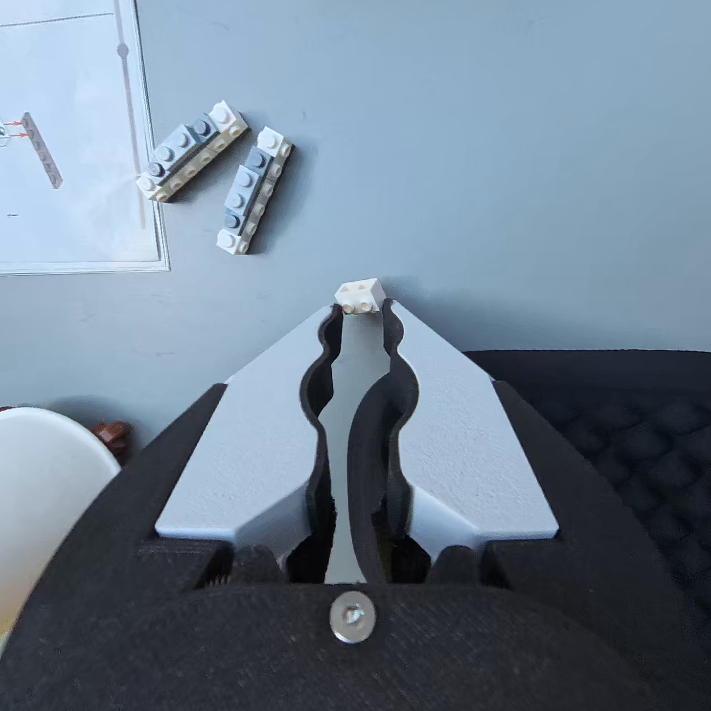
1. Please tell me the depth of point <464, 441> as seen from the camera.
approx. 7.9 centimetres
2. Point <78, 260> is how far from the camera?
approx. 18.2 centimetres
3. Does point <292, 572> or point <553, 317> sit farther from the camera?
point <292, 572>
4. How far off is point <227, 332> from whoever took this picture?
approx. 17.8 centimetres
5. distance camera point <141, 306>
approx. 18.3 centimetres
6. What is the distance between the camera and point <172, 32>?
approx. 15.1 centimetres
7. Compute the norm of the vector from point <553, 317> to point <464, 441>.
approx. 9.7 centimetres
